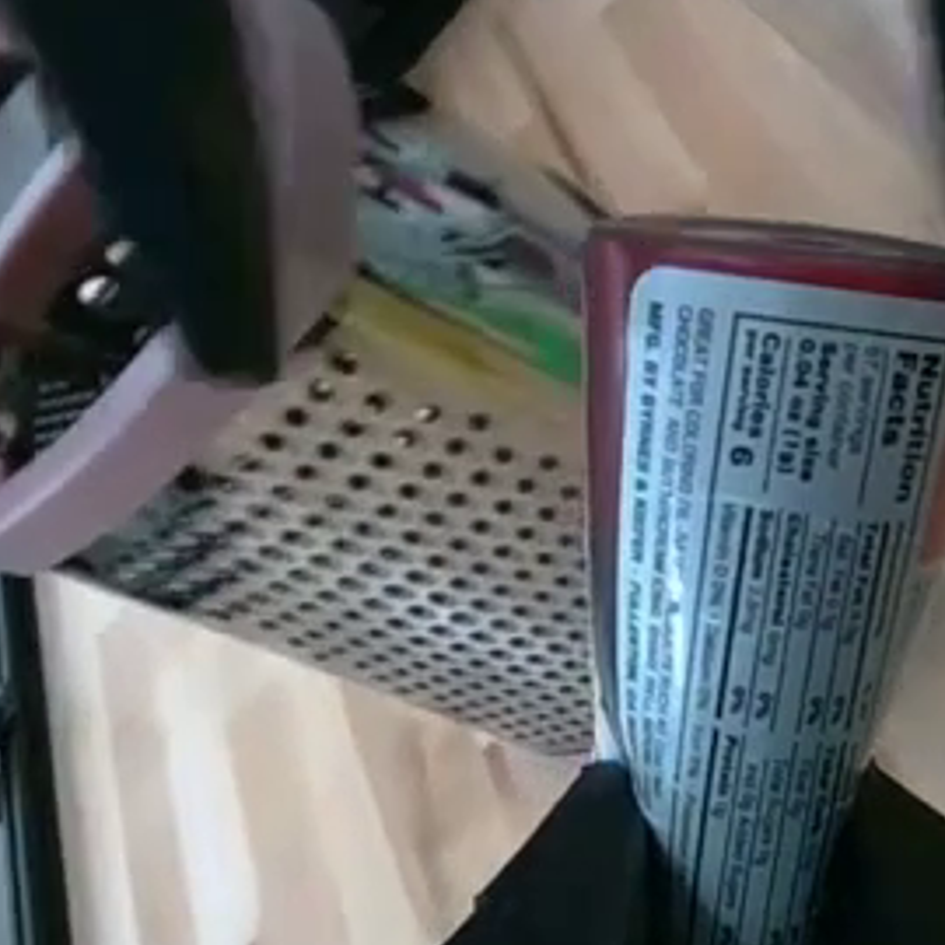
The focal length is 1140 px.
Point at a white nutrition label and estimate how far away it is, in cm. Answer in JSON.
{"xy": [789, 376], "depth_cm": 7.4}
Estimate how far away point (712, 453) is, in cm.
7.7
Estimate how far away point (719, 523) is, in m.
0.08
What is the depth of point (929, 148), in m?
0.35
